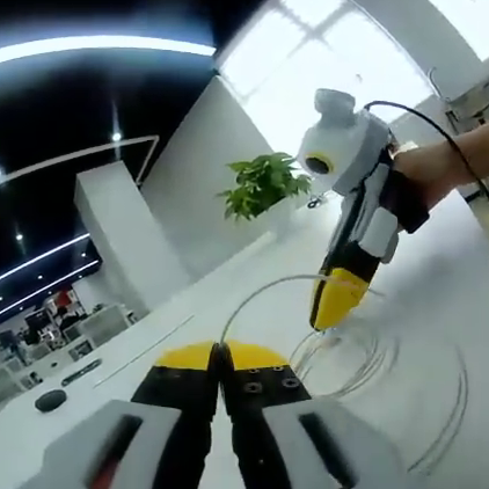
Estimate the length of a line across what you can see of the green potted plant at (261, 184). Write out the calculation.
Physical size: about 31.7 cm
Opposite edges: (223, 197), (295, 173)
Size in the image = sqrt((295 - 223)^2 + (197 - 173)^2) = 76 px
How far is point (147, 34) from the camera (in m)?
1.557
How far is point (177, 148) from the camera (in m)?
3.429
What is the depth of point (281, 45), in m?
1.973
